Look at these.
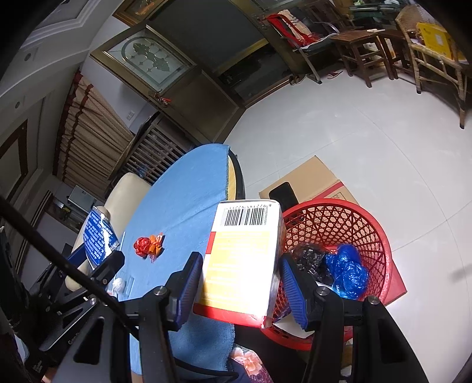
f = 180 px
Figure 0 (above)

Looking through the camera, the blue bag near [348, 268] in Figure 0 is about 267 millimetres away.
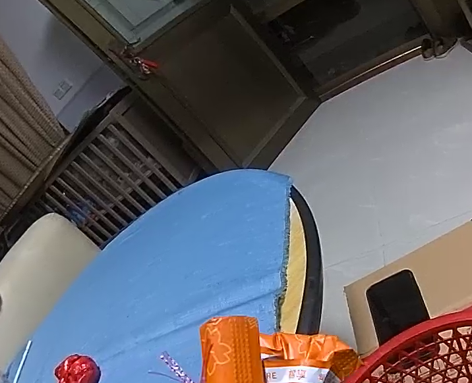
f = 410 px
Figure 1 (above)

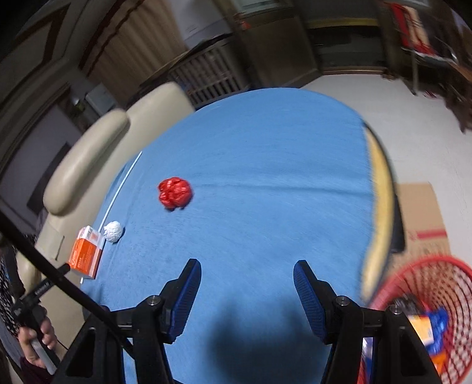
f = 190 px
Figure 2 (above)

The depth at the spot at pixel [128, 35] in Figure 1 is 2006 millimetres.
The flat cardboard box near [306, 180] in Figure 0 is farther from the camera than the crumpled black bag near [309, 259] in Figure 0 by 179 millimetres.
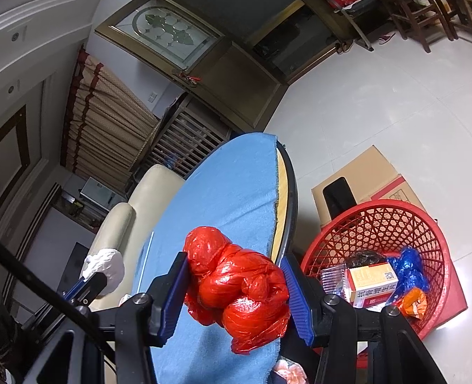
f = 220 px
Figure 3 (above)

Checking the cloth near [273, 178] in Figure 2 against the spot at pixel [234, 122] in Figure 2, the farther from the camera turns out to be the spot at pixel [234, 122] in Figure 2.
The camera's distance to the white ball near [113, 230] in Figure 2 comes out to 402 millimetres.
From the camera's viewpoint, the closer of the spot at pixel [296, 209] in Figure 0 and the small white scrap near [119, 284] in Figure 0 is the spot at pixel [296, 209] in Figure 0.
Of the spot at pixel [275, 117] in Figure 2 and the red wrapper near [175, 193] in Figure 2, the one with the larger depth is the spot at pixel [275, 117] in Figure 2.
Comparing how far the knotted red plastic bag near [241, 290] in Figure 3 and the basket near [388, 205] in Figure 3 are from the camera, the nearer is the knotted red plastic bag.
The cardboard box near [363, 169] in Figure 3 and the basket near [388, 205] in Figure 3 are 254 millimetres apart.
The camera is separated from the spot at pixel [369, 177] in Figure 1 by 1666 millimetres.
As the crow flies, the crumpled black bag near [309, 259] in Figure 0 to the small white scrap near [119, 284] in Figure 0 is 639 millimetres.
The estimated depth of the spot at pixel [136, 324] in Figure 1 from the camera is 557 millimetres.
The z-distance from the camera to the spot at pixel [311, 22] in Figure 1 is 2667 millimetres.
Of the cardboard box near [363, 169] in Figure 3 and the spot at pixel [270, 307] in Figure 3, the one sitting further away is the cardboard box near [363, 169] in Figure 3.
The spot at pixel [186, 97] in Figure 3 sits 2200 millimetres from the camera.
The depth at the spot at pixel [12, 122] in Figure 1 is 3086 millimetres.
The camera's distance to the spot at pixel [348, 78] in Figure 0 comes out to 1292 millimetres.
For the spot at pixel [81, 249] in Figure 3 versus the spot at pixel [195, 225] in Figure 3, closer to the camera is the spot at pixel [195, 225] in Figure 3.
